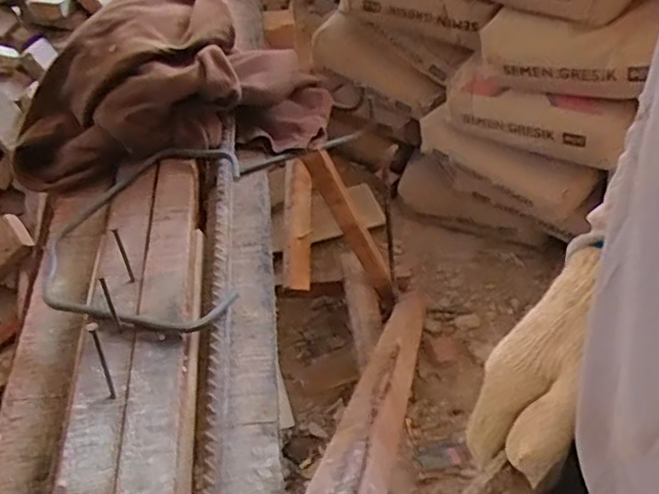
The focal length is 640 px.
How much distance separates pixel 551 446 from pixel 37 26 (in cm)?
159.5

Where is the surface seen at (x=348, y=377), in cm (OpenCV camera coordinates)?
(4.1, 29.1, 143.2)

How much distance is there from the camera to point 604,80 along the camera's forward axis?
1.13 meters

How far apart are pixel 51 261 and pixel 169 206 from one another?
109mm

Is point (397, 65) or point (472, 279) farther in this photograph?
point (472, 279)

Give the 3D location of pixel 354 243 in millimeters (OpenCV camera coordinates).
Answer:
(48, -6, 1267)

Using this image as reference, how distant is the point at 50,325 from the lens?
497 millimetres

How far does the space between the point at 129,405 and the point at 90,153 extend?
0.26 m

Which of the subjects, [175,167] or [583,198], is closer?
[175,167]

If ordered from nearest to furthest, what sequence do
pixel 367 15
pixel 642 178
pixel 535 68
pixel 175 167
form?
1. pixel 642 178
2. pixel 175 167
3. pixel 535 68
4. pixel 367 15

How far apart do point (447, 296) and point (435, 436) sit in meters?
0.36

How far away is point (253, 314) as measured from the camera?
503 millimetres

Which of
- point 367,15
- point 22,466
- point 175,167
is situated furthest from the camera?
point 367,15

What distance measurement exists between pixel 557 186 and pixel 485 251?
352mm

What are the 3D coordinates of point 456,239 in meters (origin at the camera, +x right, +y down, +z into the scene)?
(0.323, -0.018, 1.671)

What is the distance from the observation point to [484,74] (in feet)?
4.22

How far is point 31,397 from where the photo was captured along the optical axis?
0.45 meters

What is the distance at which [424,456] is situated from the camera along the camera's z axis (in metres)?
1.30

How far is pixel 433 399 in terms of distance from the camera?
1.39 metres

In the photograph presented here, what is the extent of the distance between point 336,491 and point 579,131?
94.3 centimetres

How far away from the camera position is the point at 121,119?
0.57m

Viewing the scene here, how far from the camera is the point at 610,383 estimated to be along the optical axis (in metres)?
0.32
